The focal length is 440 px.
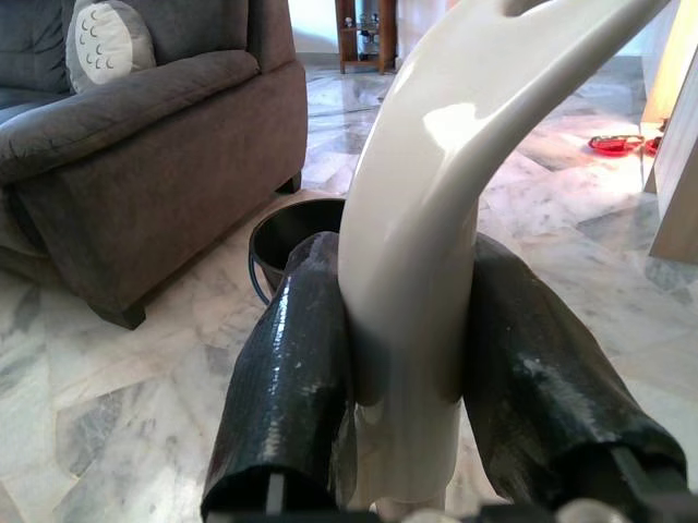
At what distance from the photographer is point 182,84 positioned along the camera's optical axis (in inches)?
37.15

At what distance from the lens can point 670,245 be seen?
1044 millimetres

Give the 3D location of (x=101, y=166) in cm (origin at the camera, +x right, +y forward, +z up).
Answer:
(-47.0, 82.9, 17.2)

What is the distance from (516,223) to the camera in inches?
48.96

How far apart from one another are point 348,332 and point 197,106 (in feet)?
3.409

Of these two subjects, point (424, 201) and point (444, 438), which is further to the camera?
point (444, 438)

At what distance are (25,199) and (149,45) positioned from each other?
0.491m

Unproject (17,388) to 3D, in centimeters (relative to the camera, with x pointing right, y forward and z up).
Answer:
(-70.1, 92.5, -27.8)

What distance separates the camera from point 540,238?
1183mm

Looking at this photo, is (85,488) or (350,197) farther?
(85,488)

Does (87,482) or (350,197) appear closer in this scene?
(350,197)

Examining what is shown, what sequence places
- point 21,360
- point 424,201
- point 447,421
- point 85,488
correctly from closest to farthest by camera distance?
point 424,201 → point 447,421 → point 85,488 → point 21,360

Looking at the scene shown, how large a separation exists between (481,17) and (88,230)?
942 millimetres

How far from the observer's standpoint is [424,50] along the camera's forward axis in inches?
2.59

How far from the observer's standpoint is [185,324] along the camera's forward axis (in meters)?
1.033

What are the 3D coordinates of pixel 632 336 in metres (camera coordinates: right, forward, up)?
(0.576, 0.892, -0.162)

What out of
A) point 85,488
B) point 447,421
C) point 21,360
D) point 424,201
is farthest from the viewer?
point 21,360

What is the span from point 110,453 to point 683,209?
1295 millimetres

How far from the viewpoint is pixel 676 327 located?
0.899m

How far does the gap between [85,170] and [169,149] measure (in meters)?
0.175

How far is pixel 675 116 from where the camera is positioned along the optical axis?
1.181 m

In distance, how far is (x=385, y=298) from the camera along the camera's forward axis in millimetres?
63

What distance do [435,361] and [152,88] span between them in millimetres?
1000
